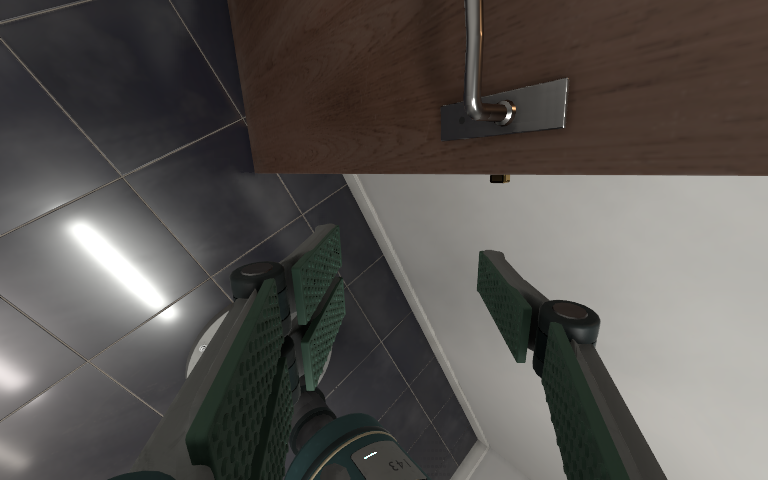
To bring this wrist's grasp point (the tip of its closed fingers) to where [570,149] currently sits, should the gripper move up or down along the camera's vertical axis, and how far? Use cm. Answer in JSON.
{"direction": "up", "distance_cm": 10.7}

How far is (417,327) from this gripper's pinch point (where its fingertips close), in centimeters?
170.5

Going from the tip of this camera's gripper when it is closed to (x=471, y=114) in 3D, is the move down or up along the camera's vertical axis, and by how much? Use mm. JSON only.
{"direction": "up", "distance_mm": 141}

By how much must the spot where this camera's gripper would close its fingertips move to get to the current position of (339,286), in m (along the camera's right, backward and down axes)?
(-0.041, -0.016, 0.003)

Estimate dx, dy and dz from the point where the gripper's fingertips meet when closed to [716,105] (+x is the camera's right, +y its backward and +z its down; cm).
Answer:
(20.5, -3.4, -11.4)

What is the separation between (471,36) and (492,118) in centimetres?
7.3

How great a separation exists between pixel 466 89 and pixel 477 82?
0.41 inches

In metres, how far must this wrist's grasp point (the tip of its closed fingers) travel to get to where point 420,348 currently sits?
1.792

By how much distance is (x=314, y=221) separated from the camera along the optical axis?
1316 mm

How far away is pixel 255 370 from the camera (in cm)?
8.2

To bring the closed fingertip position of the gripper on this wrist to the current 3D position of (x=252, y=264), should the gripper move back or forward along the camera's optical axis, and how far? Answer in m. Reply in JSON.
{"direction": "back", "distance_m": 0.049}

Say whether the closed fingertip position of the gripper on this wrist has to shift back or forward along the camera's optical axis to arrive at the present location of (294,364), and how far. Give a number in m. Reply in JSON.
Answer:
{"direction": "back", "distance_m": 0.041}

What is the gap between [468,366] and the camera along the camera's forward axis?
5.521 feet

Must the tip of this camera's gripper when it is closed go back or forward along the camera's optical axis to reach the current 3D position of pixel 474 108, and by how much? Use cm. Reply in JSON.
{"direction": "forward", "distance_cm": 11.2}

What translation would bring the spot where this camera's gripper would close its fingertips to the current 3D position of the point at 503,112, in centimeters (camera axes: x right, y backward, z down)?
(10.3, -13.4, -15.0)

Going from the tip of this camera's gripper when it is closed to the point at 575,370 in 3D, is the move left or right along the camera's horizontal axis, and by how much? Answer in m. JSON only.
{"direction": "right", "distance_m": 0.040}

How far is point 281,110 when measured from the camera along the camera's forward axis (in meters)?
0.816

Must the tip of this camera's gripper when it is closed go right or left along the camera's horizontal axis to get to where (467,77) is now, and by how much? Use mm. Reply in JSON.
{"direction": "right", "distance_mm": 60}

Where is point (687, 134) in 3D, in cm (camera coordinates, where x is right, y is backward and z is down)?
(21.3, -22.1, -7.4)
